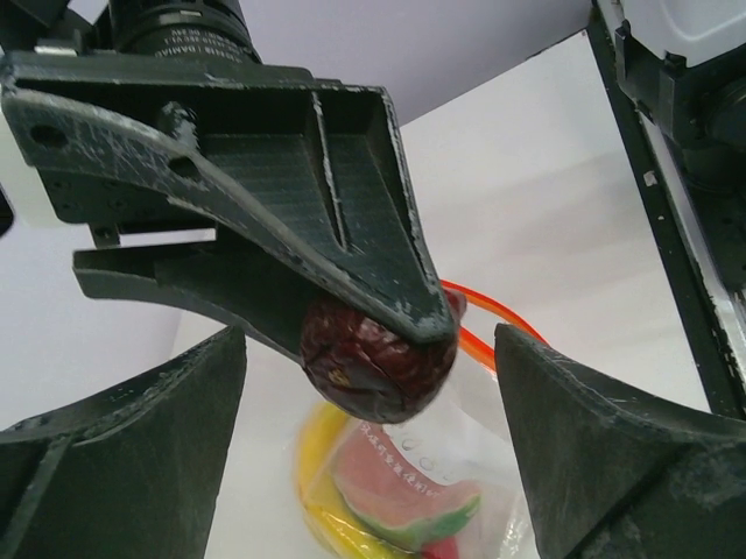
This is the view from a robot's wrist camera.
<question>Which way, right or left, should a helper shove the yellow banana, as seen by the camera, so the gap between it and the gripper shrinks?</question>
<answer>right</answer>
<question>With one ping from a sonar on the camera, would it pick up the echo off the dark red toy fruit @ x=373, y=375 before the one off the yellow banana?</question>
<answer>yes</answer>
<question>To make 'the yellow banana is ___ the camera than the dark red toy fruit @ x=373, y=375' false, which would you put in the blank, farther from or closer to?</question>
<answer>closer to</answer>
